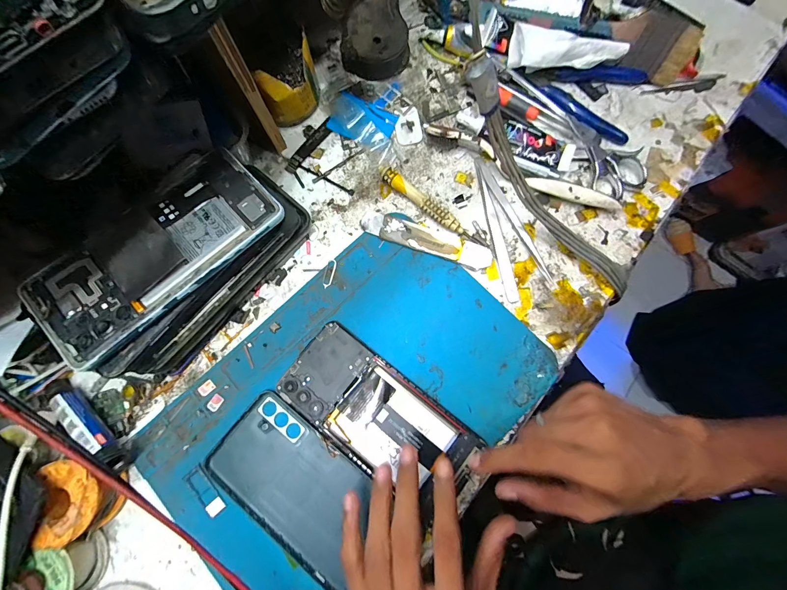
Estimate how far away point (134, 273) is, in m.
0.211
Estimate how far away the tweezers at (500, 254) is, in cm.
29.3
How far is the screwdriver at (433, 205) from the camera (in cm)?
29.4
